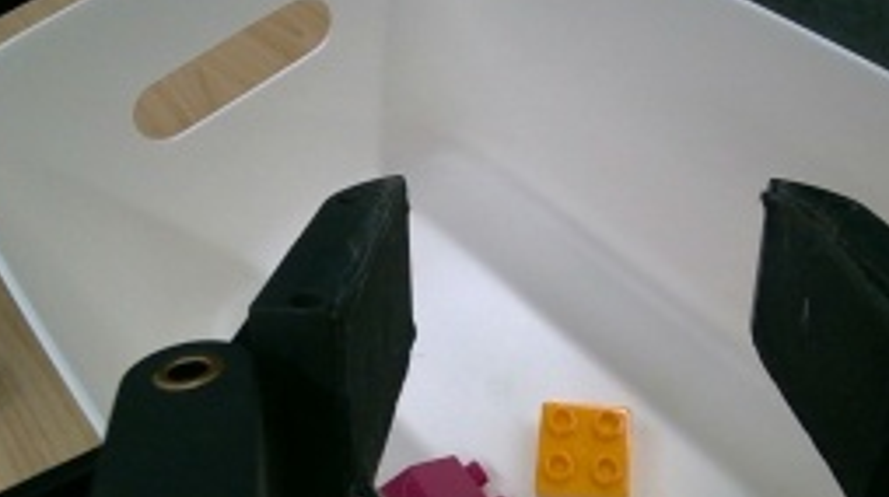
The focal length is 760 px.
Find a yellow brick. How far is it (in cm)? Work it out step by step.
Pixel: (582, 456)
Opposite edges: (540, 458), (628, 458)
Size in the image = 628 - 540 = 88 px
True size ~ 3.0 cm
Depth = focal length * true size / size in the image = 760 * 3.0 / 88 = 25.9 cm
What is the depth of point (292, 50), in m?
0.44
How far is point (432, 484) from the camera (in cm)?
24.5
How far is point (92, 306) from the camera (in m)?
0.23
